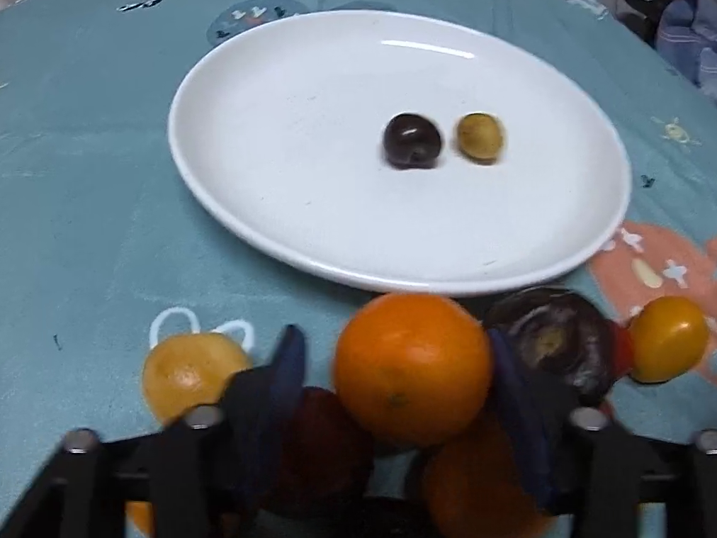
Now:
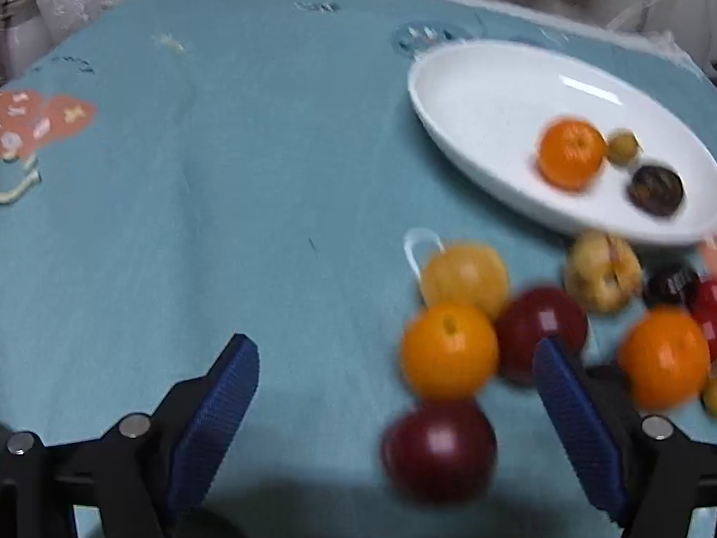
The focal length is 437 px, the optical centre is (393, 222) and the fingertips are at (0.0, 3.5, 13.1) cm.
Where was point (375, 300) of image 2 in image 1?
[107, 411]
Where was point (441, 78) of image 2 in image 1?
[221, 79]
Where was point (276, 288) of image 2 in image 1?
[19, 403]
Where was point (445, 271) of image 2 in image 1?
[154, 377]
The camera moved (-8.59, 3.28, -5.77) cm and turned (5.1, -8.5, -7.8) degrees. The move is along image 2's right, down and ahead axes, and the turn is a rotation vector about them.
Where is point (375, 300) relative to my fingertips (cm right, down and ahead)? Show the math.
In image 1: (107, 411)
Lens distortion: too large to triangulate
Estimated depth ≈ 19.0 cm
Right of the camera = (x - centre x) * depth / focal length = (375 - 393) * 19.0 / 437 = -0.8 cm
Down from the camera = (y - centre y) * depth / focal length = (300 - 222) * 19.0 / 437 = 3.4 cm
From the fingertips = (right, down, depth) - fingertips = (-0.8, 3.4, 19.0) - (0.0, 3.5, 13.1) = (-0.8, -0.1, 5.9) cm
Between the fingers? no
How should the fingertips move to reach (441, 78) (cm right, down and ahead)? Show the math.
In image 1: (221, 79)
Lens distortion: too large to triangulate
Estimated depth ≈ 32.1 cm
Right of the camera ≈ 3.6 cm
Down from the camera ≈ -11.1 cm
From the fingertips = (right, down, depth) - fingertips = (3.6, -11.1, 32.1) - (0.0, 3.5, 13.1) = (3.6, -14.6, 19.0) cm
Between the fingers? no
